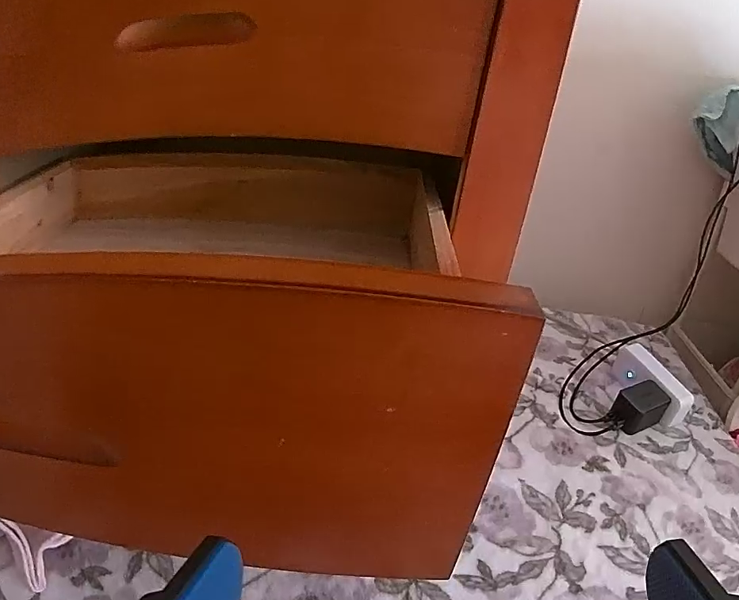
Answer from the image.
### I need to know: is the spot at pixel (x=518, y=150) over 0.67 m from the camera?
nope

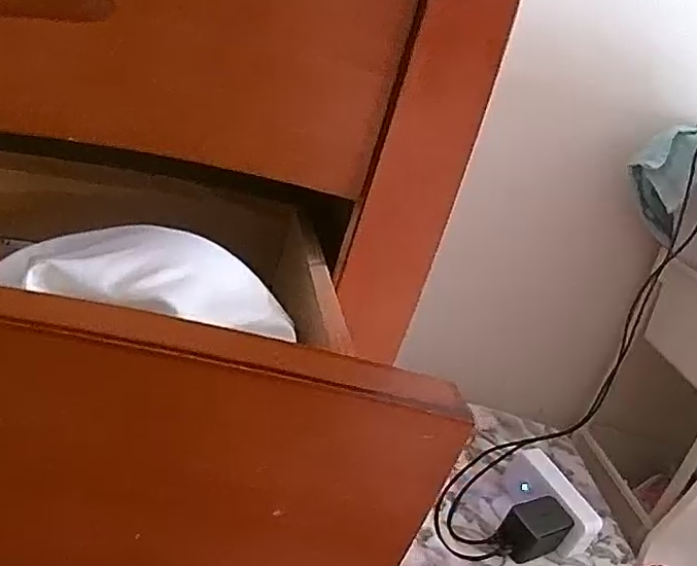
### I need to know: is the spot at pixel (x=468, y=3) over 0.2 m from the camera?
yep

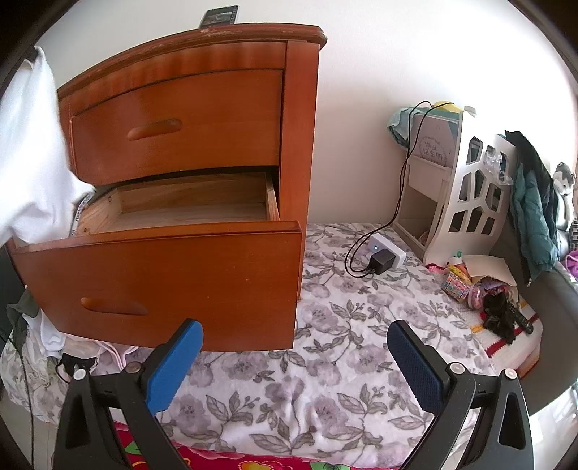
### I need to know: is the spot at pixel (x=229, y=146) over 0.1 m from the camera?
yep

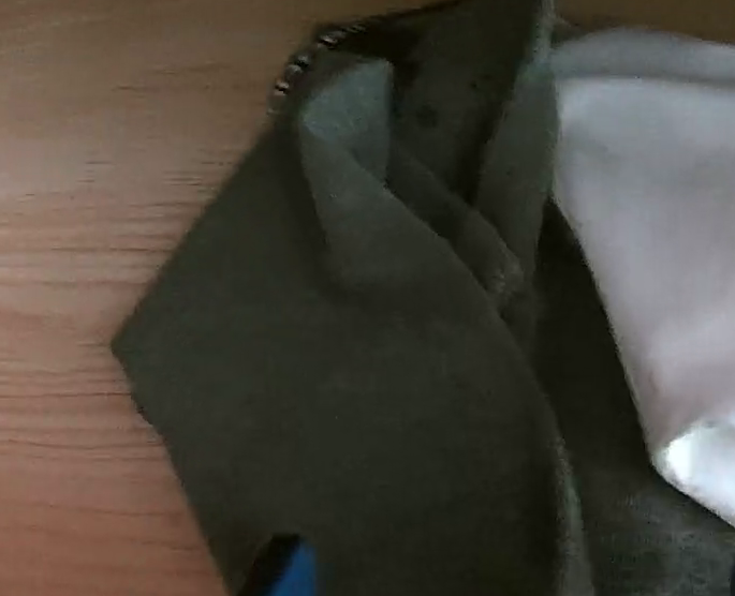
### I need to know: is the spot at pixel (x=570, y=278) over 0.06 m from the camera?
yep

